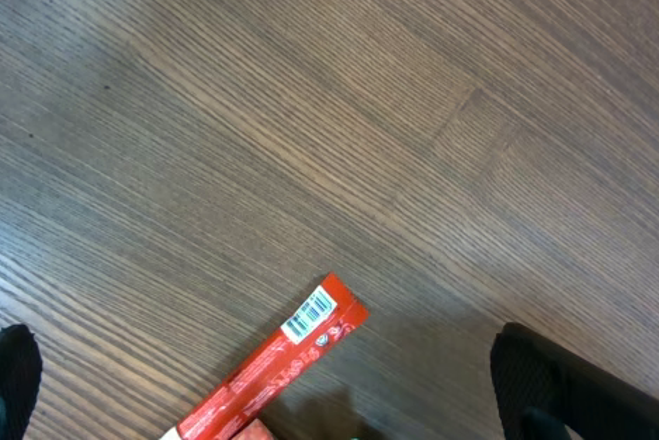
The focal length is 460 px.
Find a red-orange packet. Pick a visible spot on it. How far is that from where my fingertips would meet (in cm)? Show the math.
Where the fingertips would meet: at (265, 350), depth: about 9.5 cm
Red-orange packet: at (330, 314), depth: about 25.7 cm
Forward = object depth - fingertip depth = 25.7 - 9.5 = 16.2 cm
Right of the fingertips: about 3.5 cm
Down from the fingertips: about 3.7 cm
Total distance = sqrt(forward^2 + right^2 + down^2) = sqrt(16.2^2 + 3.5^2 + 3.7^2) = 17.0 cm
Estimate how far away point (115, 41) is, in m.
0.23
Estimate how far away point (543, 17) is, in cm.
25.4
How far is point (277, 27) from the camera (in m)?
0.24
